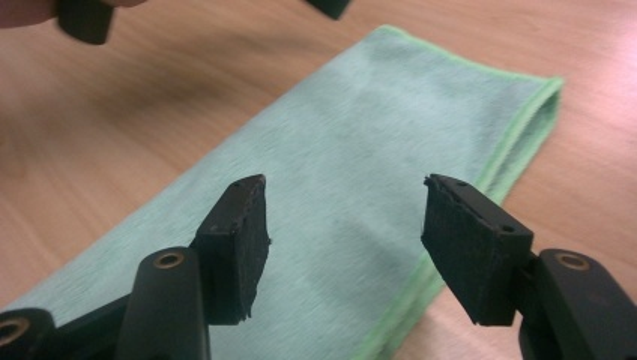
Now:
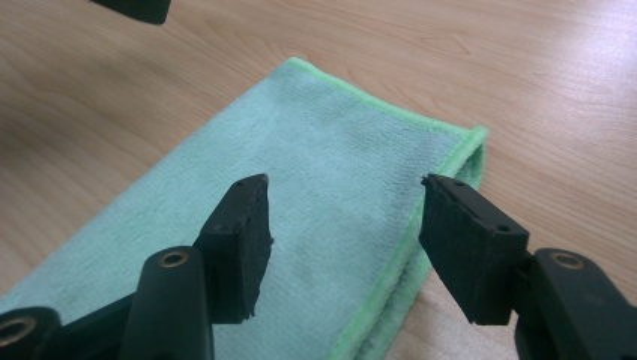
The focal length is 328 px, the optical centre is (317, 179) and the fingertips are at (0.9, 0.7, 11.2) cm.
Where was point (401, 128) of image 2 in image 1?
[484, 79]
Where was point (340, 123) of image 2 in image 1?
[429, 76]
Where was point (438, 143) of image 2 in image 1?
[519, 89]
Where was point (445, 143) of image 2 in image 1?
[525, 88]
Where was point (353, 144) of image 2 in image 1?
[443, 91]
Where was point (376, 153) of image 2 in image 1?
[462, 98]
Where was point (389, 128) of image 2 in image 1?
[473, 79]
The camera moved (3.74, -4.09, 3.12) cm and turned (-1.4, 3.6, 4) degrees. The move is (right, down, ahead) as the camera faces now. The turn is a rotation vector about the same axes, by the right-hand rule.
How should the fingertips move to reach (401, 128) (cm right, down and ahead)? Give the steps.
Same point in image 1: (484, 79)
Lens distortion: small
With the camera's turn undone = (484, 79) rotated by (1.4, -3.6, -4) degrees = (453, 63)
Disparity in y = 63 − 128 = -65 px
Pixels from centre = 63 − 179 = -116 px
Depth = (focal length × move down − pixels from centre × move ahead) ÷ disparity = (328 × (-4.09) − (-116) × 3.12) ÷ (-65) = (-1341.52 − (-361.92)) ÷ (-65) = -979.6 ÷ (-65) = 15.1 cm
Right of the camera = (x − centre x) × depth ÷ focal length = (401 − 317) × 15.1 ÷ 328 = 3.9 cm
Down from the camera = (y − centre y) × depth ÷ focal length = (128 − 179) × 15.1 ÷ 328 = -2.3 cm
Offset = (right, down, depth) − fingertips = (3.9, -2.3, 15.1) − (0.9, 0.7, 11.2) = (3.0, -3.0, 3.9) cm
If I closed now, would that point be between the fingertips? no
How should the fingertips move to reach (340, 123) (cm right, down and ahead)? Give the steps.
Same point in image 1: (429, 76)
Lens distortion: small
With the camera's turn undone = (429, 76) rotated by (1.4, -3.6, -4) degrees = (400, 62)
Disparity in y = 62 − 123 = -61 px
Pixels from centre = 62 − 179 = -117 px
Depth = (focal length × move down − pixels from centre × move ahead) ÷ disparity = (328 × (-4.09) − (-117) × 3.12) ÷ (-61) = (-1341.52 − (-365.04)) ÷ (-61) = -976.48 ÷ (-61) = 16.0 cm
Right of the camera = (x − centre x) × depth ÷ focal length = (340 − 317) × 16.0 ÷ 328 = 1.1 cm
Down from the camera = (y − centre y) × depth ÷ focal length = (123 − 179) × 16.0 ÷ 328 = -2.7 cm
Offset = (right, down, depth) − fingertips = (1.1, -2.7, 16.0) − (0.9, 0.7, 11.2) = (0.2, -3.4, 4.8) cm
If I closed now, would that point be between the fingertips? no
